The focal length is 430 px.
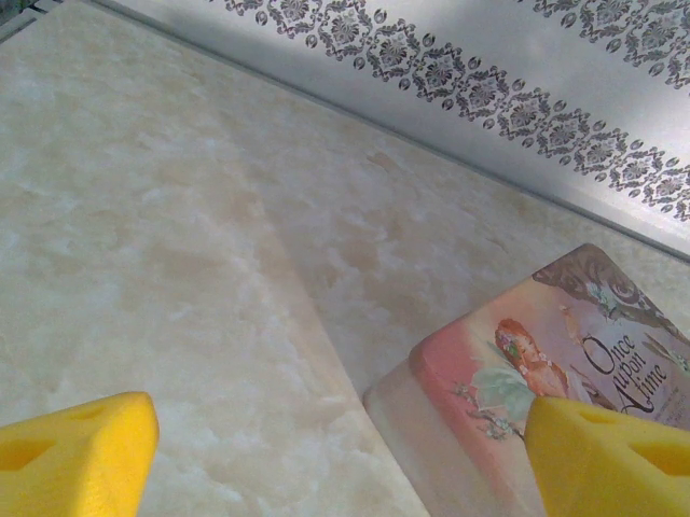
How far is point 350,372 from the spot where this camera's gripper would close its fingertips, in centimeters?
22.1

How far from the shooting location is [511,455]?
218 mm

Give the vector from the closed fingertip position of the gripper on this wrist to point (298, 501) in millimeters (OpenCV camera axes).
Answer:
(-24, 107, 154)

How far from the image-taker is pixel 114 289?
0.280 metres

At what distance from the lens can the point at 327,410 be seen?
0.286 metres

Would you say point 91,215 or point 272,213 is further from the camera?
point 272,213

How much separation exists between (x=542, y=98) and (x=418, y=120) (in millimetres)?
147

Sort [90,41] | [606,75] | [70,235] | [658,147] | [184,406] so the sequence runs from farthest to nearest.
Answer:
[658,147], [606,75], [90,41], [70,235], [184,406]

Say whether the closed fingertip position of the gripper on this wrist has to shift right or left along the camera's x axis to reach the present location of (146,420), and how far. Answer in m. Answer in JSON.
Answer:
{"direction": "left", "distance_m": 0.042}

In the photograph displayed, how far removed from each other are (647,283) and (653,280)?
2.1 cm

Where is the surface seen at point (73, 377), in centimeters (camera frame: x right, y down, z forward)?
(-15.2, 6.6, 24.2)

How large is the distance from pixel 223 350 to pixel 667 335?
34.3 cm

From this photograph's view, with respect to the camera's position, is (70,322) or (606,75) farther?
(606,75)

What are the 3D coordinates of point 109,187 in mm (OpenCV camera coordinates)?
(-175, -57, 323)

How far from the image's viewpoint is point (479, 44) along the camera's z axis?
1.527 ft

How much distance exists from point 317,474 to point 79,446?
219mm

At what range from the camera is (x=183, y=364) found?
0.268 m

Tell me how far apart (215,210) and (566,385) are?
28.5cm

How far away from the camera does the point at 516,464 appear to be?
0.709 ft

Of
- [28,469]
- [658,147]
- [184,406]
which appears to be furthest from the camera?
[658,147]

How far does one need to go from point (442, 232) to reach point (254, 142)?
210 millimetres

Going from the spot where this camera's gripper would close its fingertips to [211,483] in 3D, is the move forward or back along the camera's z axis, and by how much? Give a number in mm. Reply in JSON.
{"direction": "forward", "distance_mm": 143}

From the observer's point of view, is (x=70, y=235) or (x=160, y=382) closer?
(x=160, y=382)

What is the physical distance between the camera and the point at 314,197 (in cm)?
40.0

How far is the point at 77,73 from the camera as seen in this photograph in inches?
14.94

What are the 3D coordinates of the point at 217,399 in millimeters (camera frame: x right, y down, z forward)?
(-75, 86, 264)

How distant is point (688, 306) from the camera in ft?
1.787
